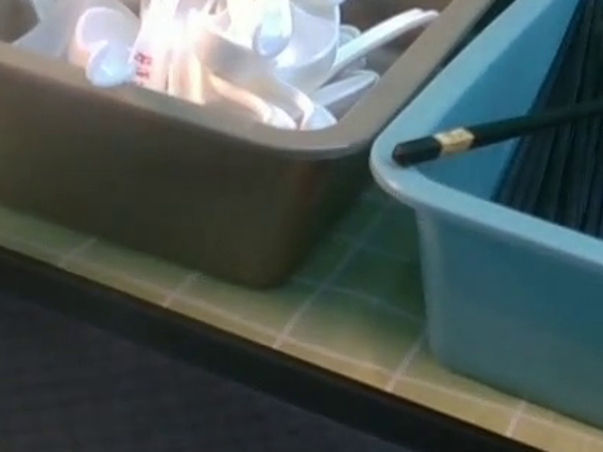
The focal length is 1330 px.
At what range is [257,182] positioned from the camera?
0.487m

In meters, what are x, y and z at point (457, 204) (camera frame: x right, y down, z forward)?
(0.052, -0.007, 0.439)

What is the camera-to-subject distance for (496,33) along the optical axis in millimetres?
554

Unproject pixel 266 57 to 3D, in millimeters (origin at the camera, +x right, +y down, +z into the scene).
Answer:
(-13, -65, 514)

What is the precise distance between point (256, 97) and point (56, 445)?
0.149 meters

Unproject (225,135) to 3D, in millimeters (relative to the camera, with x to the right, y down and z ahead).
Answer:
(-26, -31, 463)

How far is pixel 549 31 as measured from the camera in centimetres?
59.1

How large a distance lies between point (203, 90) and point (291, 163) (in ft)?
0.203

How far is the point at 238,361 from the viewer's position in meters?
0.482

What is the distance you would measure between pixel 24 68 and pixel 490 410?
0.209m

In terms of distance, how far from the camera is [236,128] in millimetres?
464

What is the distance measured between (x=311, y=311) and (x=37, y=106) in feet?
0.428

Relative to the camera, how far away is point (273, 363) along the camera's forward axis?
1.565 ft

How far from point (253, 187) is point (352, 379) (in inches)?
3.14

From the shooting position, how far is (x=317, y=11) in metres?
0.588

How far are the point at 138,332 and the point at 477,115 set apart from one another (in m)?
0.157

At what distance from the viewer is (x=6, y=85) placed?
1.654ft

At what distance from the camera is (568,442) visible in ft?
1.549
